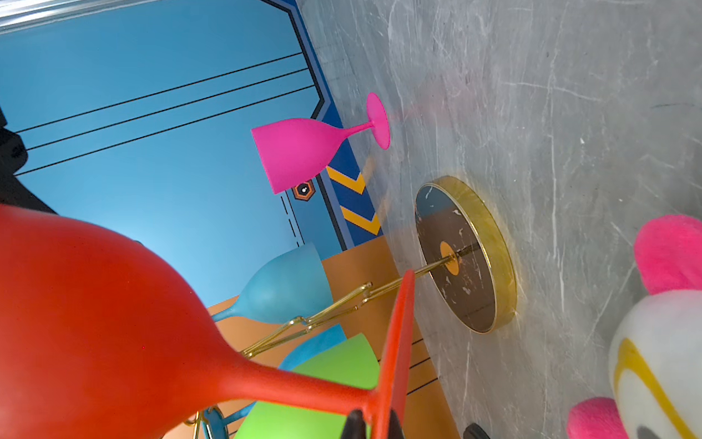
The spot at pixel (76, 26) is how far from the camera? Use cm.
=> About 74.2 cm from the camera.
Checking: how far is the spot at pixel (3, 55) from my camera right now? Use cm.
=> Approximately 71.8 cm.
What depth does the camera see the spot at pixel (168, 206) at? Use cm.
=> Depth: 70.9 cm.
